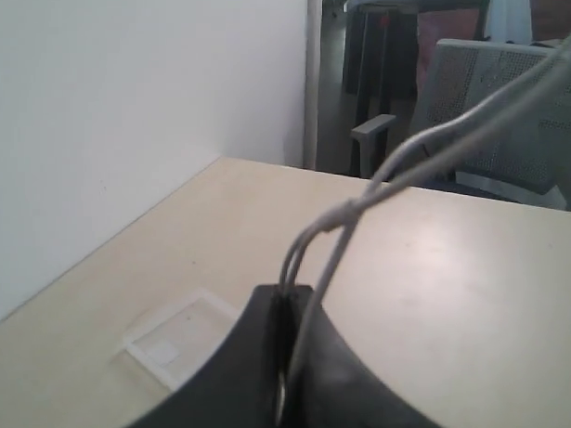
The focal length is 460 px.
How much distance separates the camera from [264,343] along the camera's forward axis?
8.7cm

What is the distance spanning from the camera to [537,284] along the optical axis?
578 millimetres

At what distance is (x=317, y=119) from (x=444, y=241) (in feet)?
2.482

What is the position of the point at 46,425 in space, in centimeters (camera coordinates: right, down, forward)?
(-21.0, 18.6, 41.4)

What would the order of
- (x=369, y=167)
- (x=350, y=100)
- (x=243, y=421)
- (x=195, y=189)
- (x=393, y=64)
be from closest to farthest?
(x=243, y=421), (x=195, y=189), (x=369, y=167), (x=393, y=64), (x=350, y=100)

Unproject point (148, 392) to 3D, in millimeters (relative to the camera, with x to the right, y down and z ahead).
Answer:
(-130, 168, 442)

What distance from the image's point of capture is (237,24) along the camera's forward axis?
2.795 feet

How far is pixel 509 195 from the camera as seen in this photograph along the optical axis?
50.80 inches

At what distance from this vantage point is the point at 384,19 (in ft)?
6.719

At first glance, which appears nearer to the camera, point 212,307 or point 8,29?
point 8,29

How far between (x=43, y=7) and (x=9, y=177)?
18.2cm

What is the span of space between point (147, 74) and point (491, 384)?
0.571 metres

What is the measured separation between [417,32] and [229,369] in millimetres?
3112

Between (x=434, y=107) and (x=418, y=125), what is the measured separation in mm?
67

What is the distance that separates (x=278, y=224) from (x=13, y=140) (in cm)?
36.5

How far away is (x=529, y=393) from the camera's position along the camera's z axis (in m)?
0.439

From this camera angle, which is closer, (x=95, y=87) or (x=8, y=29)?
(x=8, y=29)

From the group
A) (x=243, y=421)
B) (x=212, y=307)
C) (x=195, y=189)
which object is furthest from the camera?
(x=195, y=189)

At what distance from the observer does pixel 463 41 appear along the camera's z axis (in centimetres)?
122.9

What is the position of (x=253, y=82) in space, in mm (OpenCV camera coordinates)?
(-67, -282, 966)

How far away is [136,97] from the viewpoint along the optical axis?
0.638 metres

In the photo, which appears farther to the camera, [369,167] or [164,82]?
[369,167]

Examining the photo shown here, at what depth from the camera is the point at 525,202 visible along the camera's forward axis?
125.3 cm
